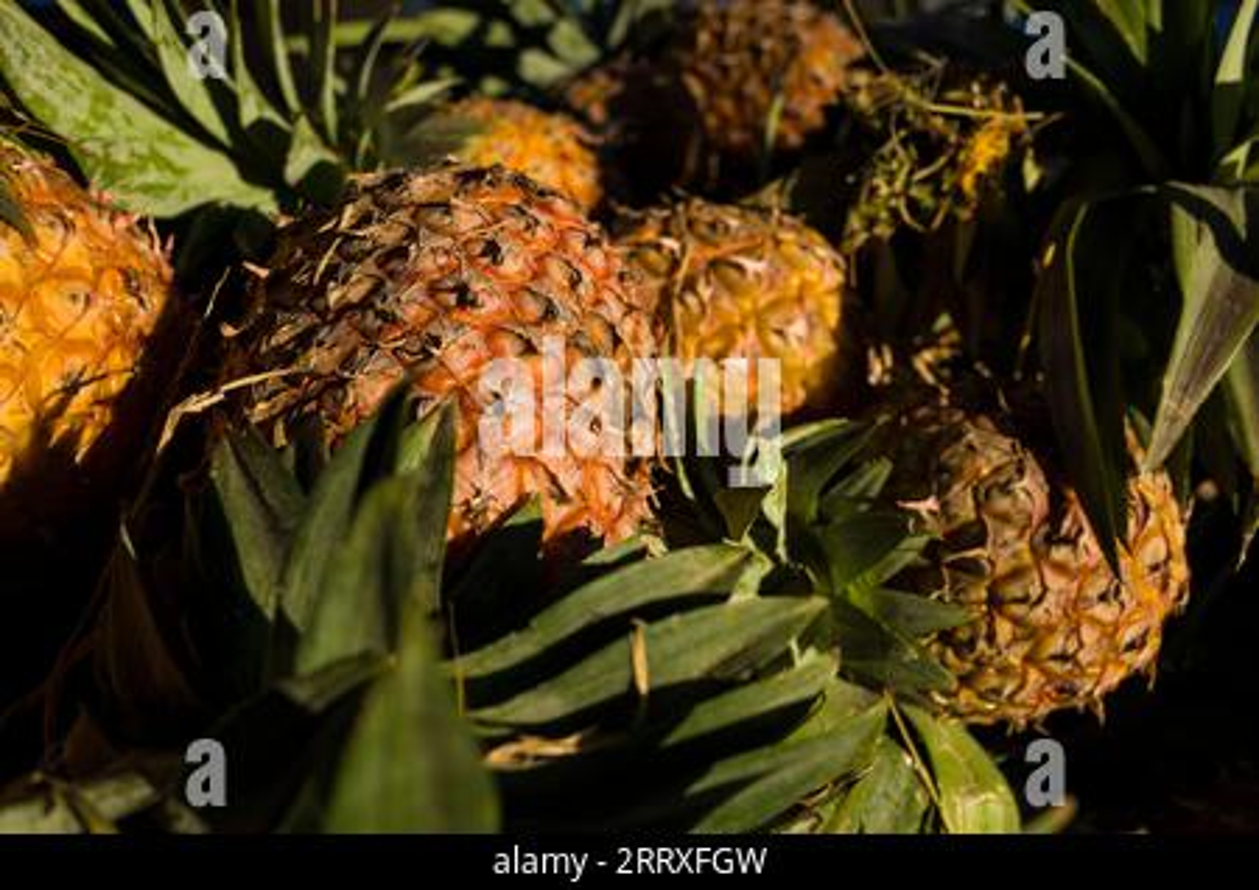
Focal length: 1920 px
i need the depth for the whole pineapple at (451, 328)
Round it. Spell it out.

fifty-nine centimetres

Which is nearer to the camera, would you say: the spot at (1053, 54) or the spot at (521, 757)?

the spot at (521, 757)

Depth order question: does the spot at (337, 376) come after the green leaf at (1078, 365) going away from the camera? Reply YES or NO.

NO

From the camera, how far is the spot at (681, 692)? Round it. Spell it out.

fifty-three centimetres

